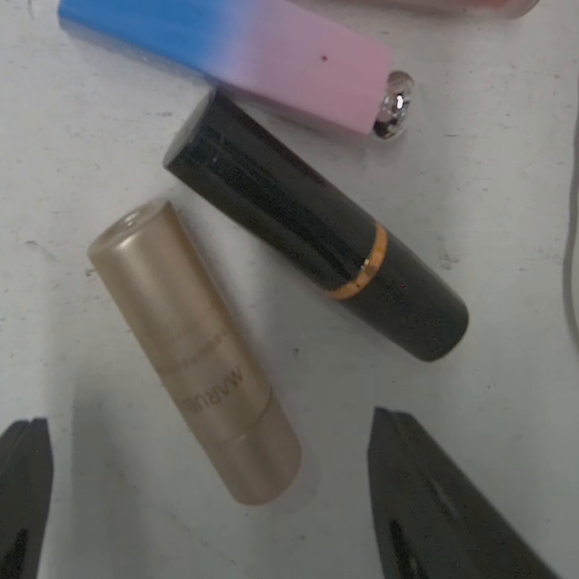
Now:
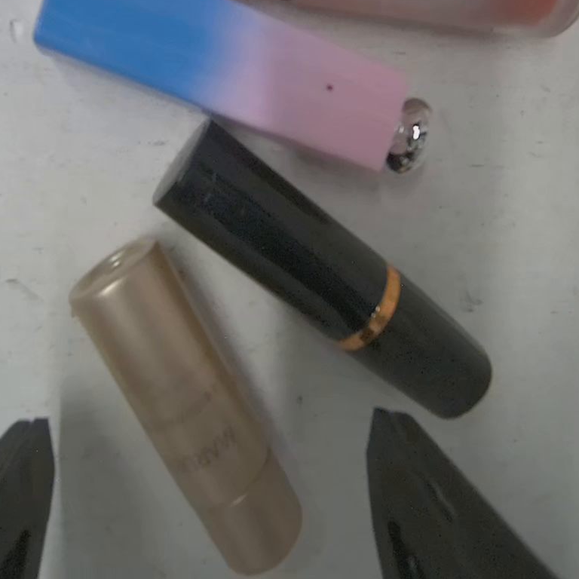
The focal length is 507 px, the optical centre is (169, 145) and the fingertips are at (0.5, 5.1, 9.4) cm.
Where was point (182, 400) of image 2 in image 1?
[192, 344]
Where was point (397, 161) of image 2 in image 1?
[383, 128]
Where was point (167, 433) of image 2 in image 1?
[179, 374]
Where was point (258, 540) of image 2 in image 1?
[261, 474]
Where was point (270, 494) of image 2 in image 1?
[271, 433]
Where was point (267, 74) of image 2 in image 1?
[269, 48]
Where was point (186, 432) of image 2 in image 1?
[196, 373]
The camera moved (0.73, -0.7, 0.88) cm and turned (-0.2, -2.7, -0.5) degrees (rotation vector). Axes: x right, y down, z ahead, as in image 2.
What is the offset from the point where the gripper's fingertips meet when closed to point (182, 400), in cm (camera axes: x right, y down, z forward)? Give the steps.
Same point in image 1: (192, 344)
Lens distortion: small
With the camera's turn undone = (192, 344) rotated by (0.2, 2.7, 0.5) degrees = (214, 343)
Shift in y = 343 − 400 = -57 px
Pixels from centre = 343 − 145 = 198 px
Depth = (focal length × move down − pixels from centre × move ahead) ÷ shift = (507 × (-0.7) − 198 × 0.88) ÷ (-57) = (-354.9 − 174.24) ÷ (-57) = -529.14 ÷ (-57) = 9.3 cm
Right of the camera ≈ 0.2 cm
Down from the camera ≈ 4.4 cm
From the fingertips = (right, down, depth) − fingertips = (0.2, 4.4, 9.3) − (0.5, 5.1, 9.4) = (-0.3, -0.7, -0.1) cm
If I closed now, would that point be between the fingertips? yes
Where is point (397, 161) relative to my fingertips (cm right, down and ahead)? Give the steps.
Same point in image 1: (383, 128)
Lens distortion: small
With the camera's turn undone = (383, 128) rotated by (0.2, 2.7, 0.5) degrees = (412, 128)
Shift in y = 128 − 161 = -33 px
Pixels from centre = 128 − 145 = -17 px
Depth = (focal length × move down − pixels from centre × move ahead) ÷ shift = (507 × (-0.7) − (-17) × 0.88) ÷ (-33) = (-354.9 − (-14.96)) ÷ (-33) = -339.94 ÷ (-33) = 10.3 cm
Right of the camera = (x − centre x) × depth ÷ focal length = (397 − 169) × 10.3 ÷ 507 = 4.6 cm
Down from the camera = (y − centre y) × depth ÷ focal length = (161 − 145) × 10.3 ÷ 507 = 0.3 cm
From the fingertips = (right, down, depth) − fingertips = (4.6, 0.3, 10.3) − (0.5, 5.1, 9.4) = (4.1, -4.8, 0.9) cm
If I closed now, would that point be between the fingertips? no
